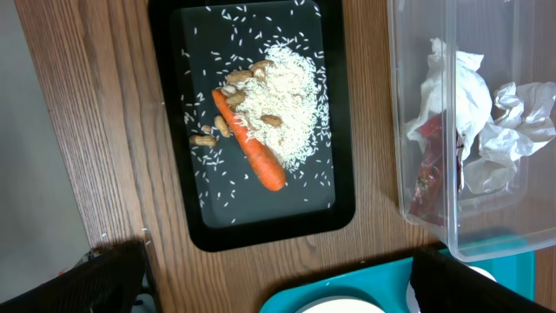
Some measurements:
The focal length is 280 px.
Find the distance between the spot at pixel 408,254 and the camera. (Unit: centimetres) 39.4 cm.
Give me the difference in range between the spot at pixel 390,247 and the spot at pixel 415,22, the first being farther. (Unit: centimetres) 5.2 cm.
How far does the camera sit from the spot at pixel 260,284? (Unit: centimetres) 36.5 cm.
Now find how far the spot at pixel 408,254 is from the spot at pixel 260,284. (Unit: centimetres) 21.1 cm.
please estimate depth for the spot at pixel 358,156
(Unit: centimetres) 35.6 cm.
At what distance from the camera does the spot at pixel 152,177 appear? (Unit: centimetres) 32.1 cm.
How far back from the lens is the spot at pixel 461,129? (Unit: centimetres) 33.2 cm.
